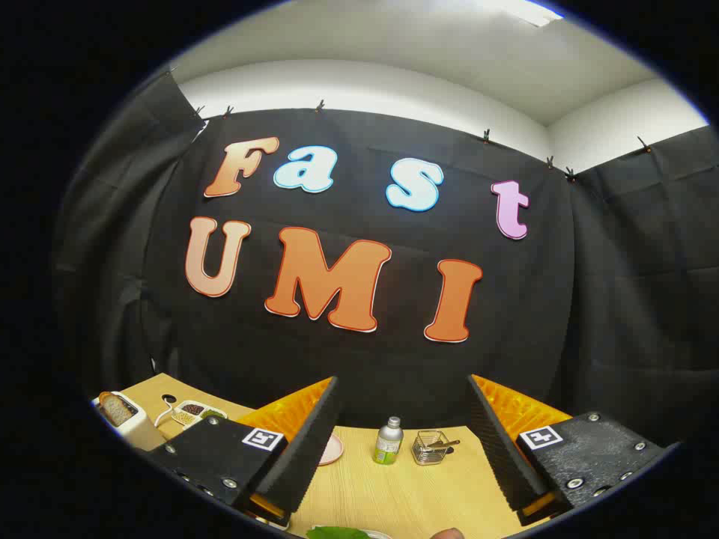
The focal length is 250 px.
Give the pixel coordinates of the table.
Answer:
(399,494)

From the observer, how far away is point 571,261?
747 mm

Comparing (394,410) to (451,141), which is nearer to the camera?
(394,410)

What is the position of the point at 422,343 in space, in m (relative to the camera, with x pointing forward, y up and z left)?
(0.712, -0.264, -0.190)

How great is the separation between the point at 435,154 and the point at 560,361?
3.594 ft

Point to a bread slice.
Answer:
(117, 408)

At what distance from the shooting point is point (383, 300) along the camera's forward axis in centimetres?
73.9

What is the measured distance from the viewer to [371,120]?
89.8cm

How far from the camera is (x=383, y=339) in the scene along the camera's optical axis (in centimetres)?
71.7

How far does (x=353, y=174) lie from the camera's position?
83.1 centimetres

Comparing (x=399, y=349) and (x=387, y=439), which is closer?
(x=387, y=439)

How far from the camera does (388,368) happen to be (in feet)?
2.293

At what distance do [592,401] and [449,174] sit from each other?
3.793ft

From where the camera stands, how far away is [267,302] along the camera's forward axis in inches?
29.50

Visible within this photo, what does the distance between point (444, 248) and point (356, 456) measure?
0.762m

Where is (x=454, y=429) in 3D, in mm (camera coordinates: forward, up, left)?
(602, -609, -282)

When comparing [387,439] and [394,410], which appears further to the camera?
[394,410]

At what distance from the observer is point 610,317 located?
526mm

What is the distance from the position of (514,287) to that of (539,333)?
233 mm
